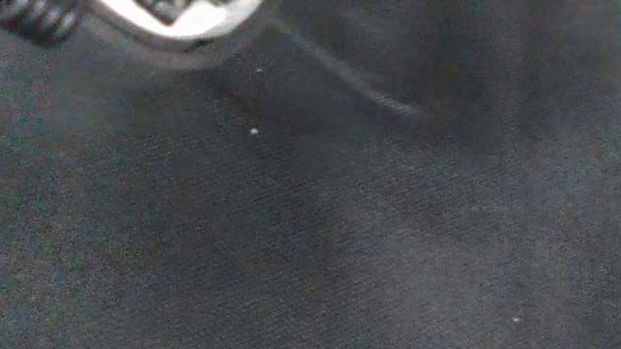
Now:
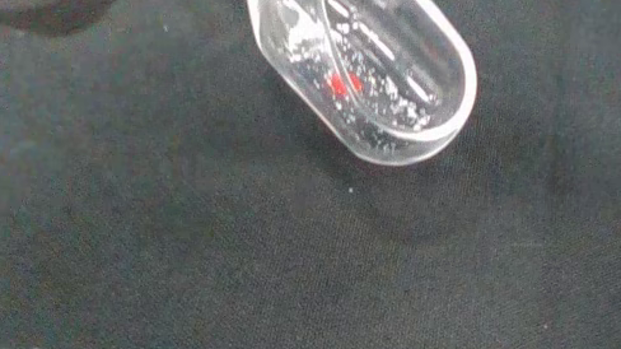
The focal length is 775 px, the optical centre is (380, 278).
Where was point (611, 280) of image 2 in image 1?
[599, 262]
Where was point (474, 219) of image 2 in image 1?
[422, 180]
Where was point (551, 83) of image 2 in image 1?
[523, 3]
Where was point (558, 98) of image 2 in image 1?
[531, 23]
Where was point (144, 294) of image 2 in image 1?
out of view
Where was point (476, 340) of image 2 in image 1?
[424, 345]
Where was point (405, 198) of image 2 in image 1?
[331, 150]
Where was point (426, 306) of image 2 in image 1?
[358, 299]
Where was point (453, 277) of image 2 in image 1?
[395, 258]
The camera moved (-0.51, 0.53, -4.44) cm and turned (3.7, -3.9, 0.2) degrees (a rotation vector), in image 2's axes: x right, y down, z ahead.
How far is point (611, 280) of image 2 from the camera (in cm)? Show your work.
Match in image 1: (599, 262)
Lens distortion: small
Without the rotation = (599, 262) rotated by (-3.7, 3.9, -0.2) degrees = (657, 311)
Disparity in x = 657 - 611 = 46 px
Pixels from centre = 657 - 380 = 277 px
Depth = (focal length * move right - pixels from centre * move ahead) / disparity = (775 * (-0.51) - 277 * (-4.44)) / 46 = (-395.25 - (-1229.88)) / 46 = 834.63 / 46 = 18.1 cm
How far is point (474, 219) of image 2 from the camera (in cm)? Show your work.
Match in image 1: (422, 180)
Lens distortion: small
Without the rotation = (422, 180) rotated by (-3.7, 3.9, -0.2) degrees = (475, 230)
Disparity in y = 230 - 219 = 11 px
Pixels from centre = 230 - 278 = -48 px
Depth = (focal length * move down - pixels from centre * move ahead) / disparity = (775 * 0.53 - (-48) * (-4.44)) / 11 = (410.75 - 213.12) / 11 = 197.63 / 11 = 18.0 cm
